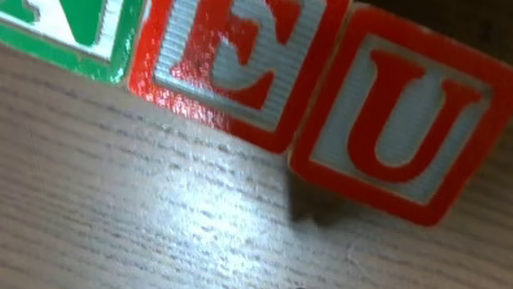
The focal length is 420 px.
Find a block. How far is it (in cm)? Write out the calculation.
Location: (419, 100)
Edges: (372, 205), (445, 38)
Size in pixels = sqrt((445 - 372)**2 + (205 - 38)**2) = 182 px
Actual size ~ 3.0 cm
Distance from the camera = focal length * actual size / size in pixels = 420 * 3.0 / 182 = 6.9 cm
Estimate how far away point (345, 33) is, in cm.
6.4
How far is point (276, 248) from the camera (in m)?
0.116
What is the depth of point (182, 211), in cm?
11.5
